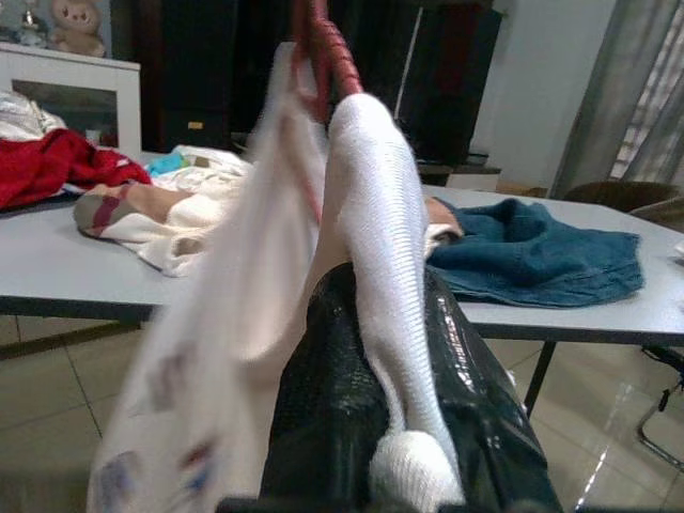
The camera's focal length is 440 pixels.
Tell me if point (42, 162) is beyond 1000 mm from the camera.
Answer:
No.
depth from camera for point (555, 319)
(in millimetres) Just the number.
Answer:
408
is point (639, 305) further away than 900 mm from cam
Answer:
No.
